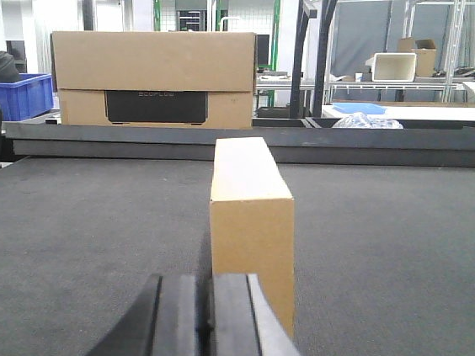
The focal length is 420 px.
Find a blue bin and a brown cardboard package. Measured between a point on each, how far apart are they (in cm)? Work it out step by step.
Blue bin: pixel (23, 100), depth ≈ 166.1 cm
Brown cardboard package: pixel (251, 205), depth ≈ 26.9 cm
Offset across the image ≈ 79.6 cm
Depth offset = 166.1 - 26.9 = 139.2 cm
Distance = √(offset across the image² + depth offset²) = √(79.6² + 139.2²) = 160.4 cm
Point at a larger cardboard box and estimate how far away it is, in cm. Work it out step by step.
Location: (131, 79)
Edge pixels: (57, 78), (254, 81)
Apparent span = √((254 - 57)² + (81 - 78)²) = 197 px
Real span ≈ 45.5 cm
Distance = focal length × real span / apparent span = 420 × 45.5 / 197 = 97.0 cm
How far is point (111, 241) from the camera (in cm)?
56.0
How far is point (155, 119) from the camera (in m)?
0.993
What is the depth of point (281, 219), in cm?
26.9
